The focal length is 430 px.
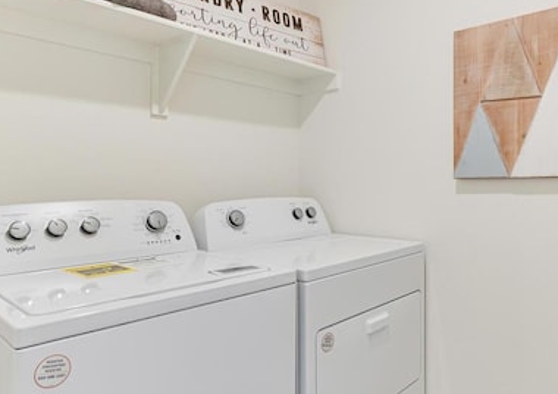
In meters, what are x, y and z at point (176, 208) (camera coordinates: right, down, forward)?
(-0.34, 0.04, 1.56)

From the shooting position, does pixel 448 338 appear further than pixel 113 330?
Yes

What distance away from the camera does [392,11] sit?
69.5 inches

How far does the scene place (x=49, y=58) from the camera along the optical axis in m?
1.48

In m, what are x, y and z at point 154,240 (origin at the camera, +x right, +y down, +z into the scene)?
(-0.38, 0.14, 1.44)

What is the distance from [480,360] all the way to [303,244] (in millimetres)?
786

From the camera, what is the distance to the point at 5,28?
1.40 meters

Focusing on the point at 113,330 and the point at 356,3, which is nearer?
the point at 113,330

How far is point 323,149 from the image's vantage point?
2.06 meters

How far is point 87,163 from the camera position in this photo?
157 centimetres

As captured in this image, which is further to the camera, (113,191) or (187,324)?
(113,191)

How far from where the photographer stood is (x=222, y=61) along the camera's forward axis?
185 centimetres

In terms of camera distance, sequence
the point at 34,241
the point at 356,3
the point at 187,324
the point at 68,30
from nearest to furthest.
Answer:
the point at 187,324 → the point at 34,241 → the point at 68,30 → the point at 356,3

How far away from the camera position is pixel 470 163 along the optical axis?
1.49m

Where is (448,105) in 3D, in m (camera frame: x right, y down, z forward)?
(0.65, -0.35, 1.58)

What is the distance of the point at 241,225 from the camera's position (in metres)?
1.68

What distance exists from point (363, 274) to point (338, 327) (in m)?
0.19

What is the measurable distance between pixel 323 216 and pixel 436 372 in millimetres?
802

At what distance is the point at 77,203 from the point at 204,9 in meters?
0.87

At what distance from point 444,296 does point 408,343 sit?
0.23m

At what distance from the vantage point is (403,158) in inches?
68.2

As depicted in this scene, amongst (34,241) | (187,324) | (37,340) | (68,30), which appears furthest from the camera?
(68,30)

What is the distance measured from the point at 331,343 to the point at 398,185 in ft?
2.50
